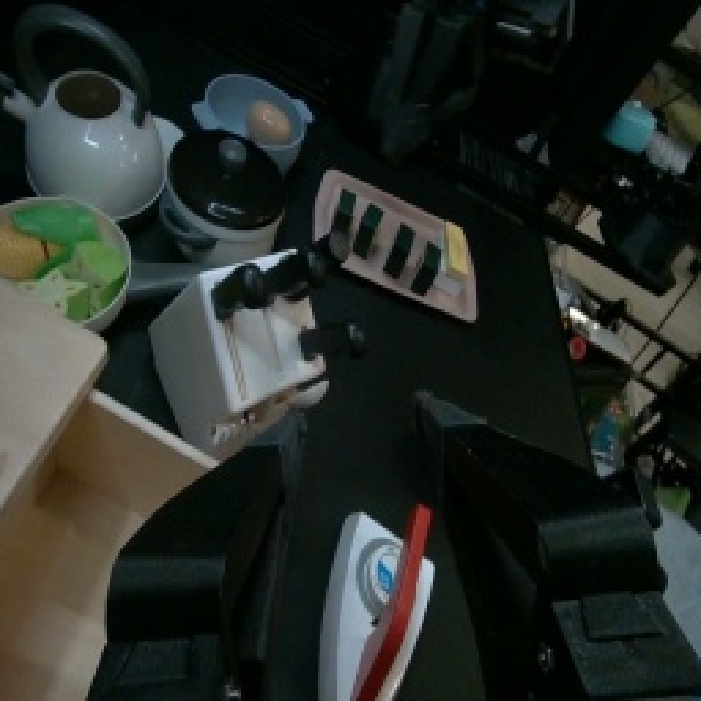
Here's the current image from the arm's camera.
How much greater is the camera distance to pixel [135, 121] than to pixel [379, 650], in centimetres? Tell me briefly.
The extra depth of pixel [135, 121] over pixel [379, 650] is 10.1 centimetres.
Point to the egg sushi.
[455, 261]
